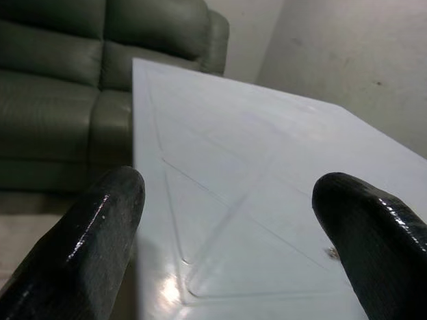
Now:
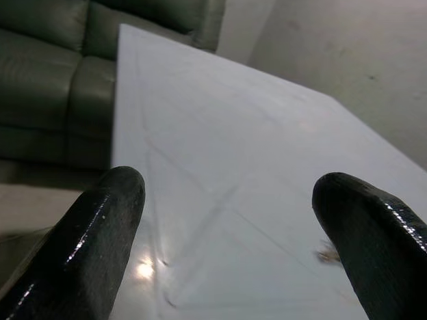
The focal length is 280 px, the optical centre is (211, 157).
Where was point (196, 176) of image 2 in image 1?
[209, 187]
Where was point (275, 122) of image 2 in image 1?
[283, 134]
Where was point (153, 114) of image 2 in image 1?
[167, 136]
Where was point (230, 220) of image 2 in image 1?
[242, 224]
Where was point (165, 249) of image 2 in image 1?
[184, 249]
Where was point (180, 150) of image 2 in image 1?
[193, 166]
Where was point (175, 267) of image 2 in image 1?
[194, 264]
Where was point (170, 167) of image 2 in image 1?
[186, 181]
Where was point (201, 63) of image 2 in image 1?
[209, 86]
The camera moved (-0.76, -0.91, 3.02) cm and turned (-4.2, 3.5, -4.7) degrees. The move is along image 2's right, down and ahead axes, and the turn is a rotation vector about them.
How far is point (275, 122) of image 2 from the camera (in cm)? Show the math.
Match in image 1: (283, 134)
Lens distortion: small
Corrected for the turn = (283, 134) rotated by (4.2, -3.5, 4.7) degrees = (268, 119)
Shift in x = 268 - 275 = -7 px, too small to triangulate
Depth ≈ 53.1 cm
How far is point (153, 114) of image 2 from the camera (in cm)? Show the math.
Match in image 1: (167, 136)
Lens distortion: small
Corrected for the turn = (167, 136) rotated by (4.2, -3.5, 4.7) degrees = (152, 111)
Shift in y = 111 - 114 = -3 px, too small to triangulate
Depth ≈ 36.0 cm
